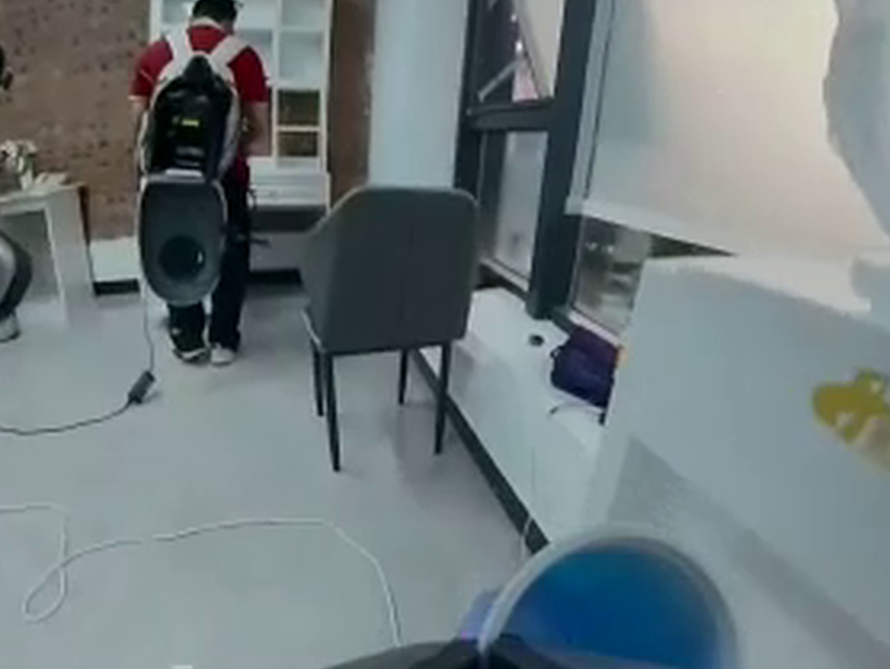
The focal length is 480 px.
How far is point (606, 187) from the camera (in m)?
1.317
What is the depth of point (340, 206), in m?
0.896
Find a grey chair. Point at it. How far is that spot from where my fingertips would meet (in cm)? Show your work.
Where the fingertips would meet: at (462, 627), depth ≈ 10.7 cm
Grey chair: at (376, 270), depth ≈ 102.4 cm
Ahead = object depth − fingertip depth = 102.4 − 10.7 = 91.7 cm
Right of the fingertips ≈ -24.8 cm
Down from the fingertips ≈ -34.1 cm
Total distance = √(ahead² + right² + down²) = √(91.7² + (-24.8)² + (-34.1)²) = 100.9 cm
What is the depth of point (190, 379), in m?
1.722
